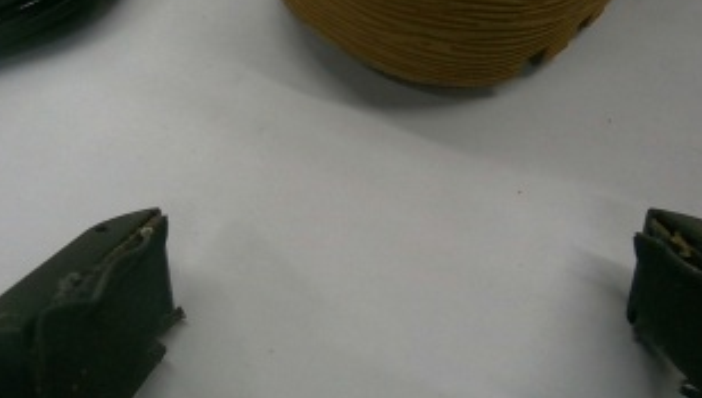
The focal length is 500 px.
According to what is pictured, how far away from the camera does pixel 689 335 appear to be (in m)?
0.071

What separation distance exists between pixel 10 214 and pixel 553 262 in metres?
0.119

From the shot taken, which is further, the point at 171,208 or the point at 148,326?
the point at 171,208

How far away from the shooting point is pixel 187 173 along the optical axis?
0.374 ft

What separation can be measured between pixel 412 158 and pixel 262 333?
51 millimetres

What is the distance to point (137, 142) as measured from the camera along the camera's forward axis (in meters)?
0.118

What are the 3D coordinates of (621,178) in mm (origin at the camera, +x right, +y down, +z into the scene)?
(62, -5, 113)

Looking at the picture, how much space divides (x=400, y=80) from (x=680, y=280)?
7.7 cm

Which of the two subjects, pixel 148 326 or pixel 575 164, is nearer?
pixel 148 326

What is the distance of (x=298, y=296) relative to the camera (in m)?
0.101

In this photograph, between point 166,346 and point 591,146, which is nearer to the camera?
point 166,346

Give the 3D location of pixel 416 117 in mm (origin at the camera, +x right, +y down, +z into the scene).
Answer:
(16, -20, 121)

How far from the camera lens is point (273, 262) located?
10.4cm

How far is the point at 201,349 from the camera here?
0.096 metres

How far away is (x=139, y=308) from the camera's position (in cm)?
7.4

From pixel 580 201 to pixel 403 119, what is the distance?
45 millimetres

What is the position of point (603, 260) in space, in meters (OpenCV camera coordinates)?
(0.053, 0.013, 0.104)

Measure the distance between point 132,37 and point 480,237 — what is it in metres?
0.105

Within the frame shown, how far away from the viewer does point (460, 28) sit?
3.89 inches

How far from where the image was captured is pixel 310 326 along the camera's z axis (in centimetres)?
9.8

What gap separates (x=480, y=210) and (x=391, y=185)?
0.067 ft
